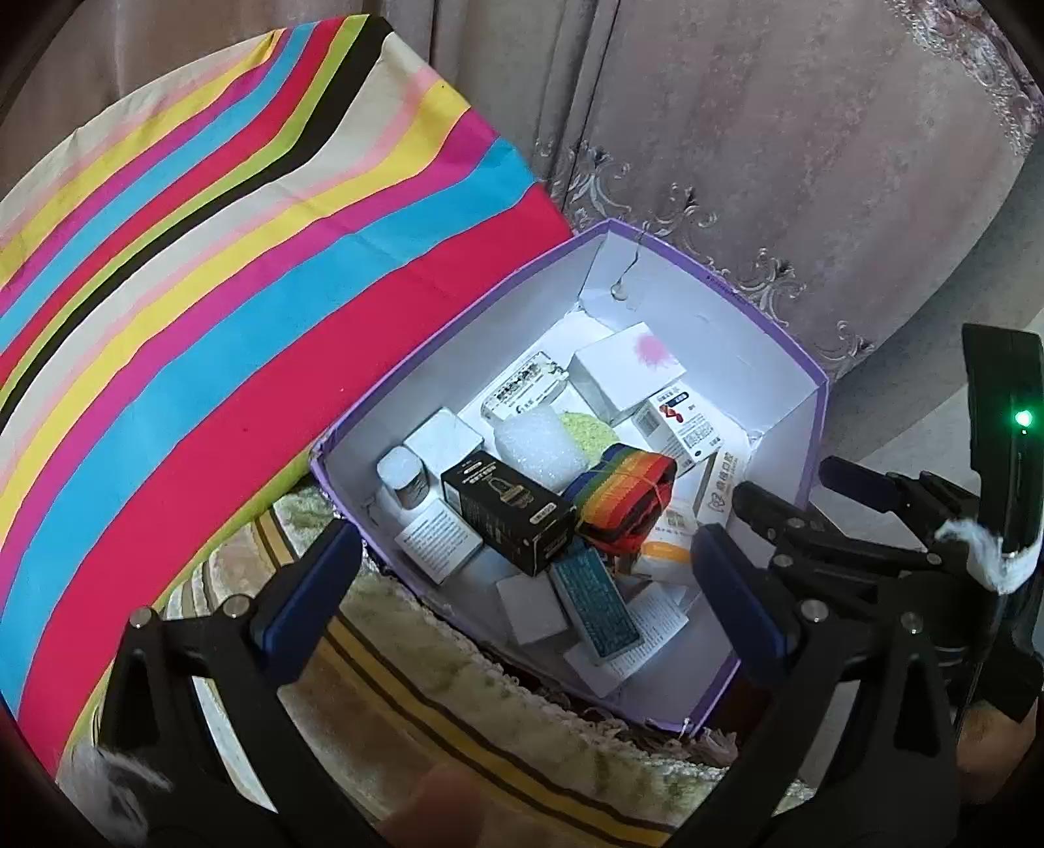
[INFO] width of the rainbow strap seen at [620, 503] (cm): 5.3
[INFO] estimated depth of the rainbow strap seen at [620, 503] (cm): 22.3
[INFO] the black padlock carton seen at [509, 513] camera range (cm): 21.8
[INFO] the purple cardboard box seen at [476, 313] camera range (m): 0.240
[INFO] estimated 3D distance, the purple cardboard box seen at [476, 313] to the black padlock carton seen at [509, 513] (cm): 12.0
